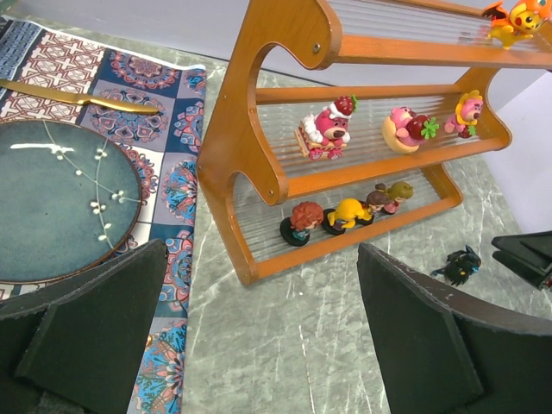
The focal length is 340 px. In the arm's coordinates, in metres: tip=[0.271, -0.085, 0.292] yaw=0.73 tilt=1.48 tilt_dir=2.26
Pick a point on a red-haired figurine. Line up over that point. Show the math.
Red-haired figurine: at (307, 215)
Going straight down, the gripper lands at: (171, 356)
Gap right in the image ≈ 0.134 m
Gap up in the image ≈ 0.172 m
Image right, in the arm's axes = (cos(yaw), sin(yaw)) = (cos(0.73), sin(0.73)) = (0.745, 0.667)
Image up, in the arm's axes = (-sin(yaw), cos(yaw)) = (-0.667, 0.745)
Move = gap right × image right + gap up × image up = 0.134 × (0.745, 0.667) + 0.172 × (-0.667, 0.745) = (-0.015, 0.218) m
New position = tip + move = (0.271, -0.085) + (-0.015, 0.218) = (0.256, 0.133) m
Length of the move = √((-0.015)² + 0.218²) = 0.219 m
Lined up already (within 0.02 m)? 0.219 ≥ 0.02, so no
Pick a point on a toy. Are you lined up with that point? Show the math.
Toy: at (323, 135)
Going straight down, the gripper lands at: (171, 356)
Gap right in the image ≈ 0.095 m
Gap up in the image ≈ 0.194 m
Image right, in the arm's axes = (cos(yaw), sin(yaw)) = (cos(0.73), sin(0.73)) = (0.745, 0.667)
Image up, in the arm's axes = (-sin(yaw), cos(yaw)) = (-0.667, 0.745)
Move = gap right × image right + gap up × image up = 0.095 × (0.745, 0.667) + 0.194 × (-0.667, 0.745) = (-0.059, 0.208) m
New position = tip + move = (0.271, -0.085) + (-0.059, 0.208) = (0.212, 0.123) m
Length of the move = √((-0.059)² + 0.208²) = 0.216 m
Lined up (within 0.02 m)? 0.216 ≥ 0.02, so no
